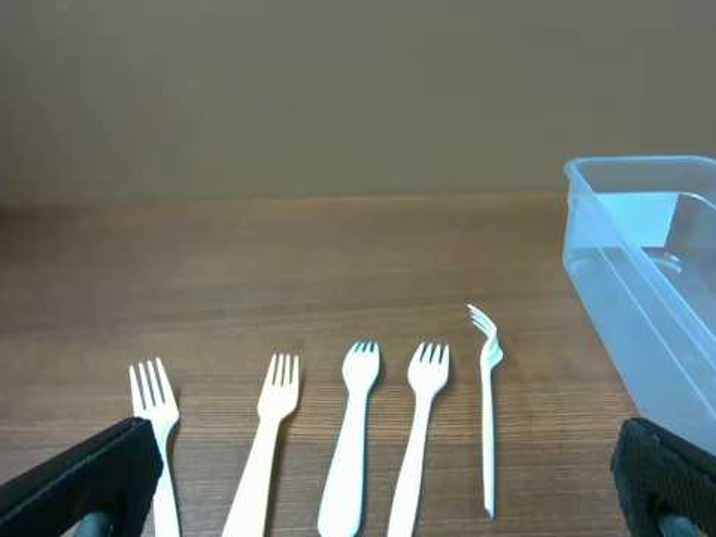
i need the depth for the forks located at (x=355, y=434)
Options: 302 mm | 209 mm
302 mm
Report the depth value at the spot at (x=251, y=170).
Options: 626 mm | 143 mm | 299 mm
626 mm
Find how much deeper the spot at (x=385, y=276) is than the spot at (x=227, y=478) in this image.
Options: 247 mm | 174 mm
174 mm
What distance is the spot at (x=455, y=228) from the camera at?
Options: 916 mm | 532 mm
532 mm
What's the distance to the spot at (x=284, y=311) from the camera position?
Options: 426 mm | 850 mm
426 mm
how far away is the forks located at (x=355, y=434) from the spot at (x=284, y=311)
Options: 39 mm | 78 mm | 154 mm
154 mm
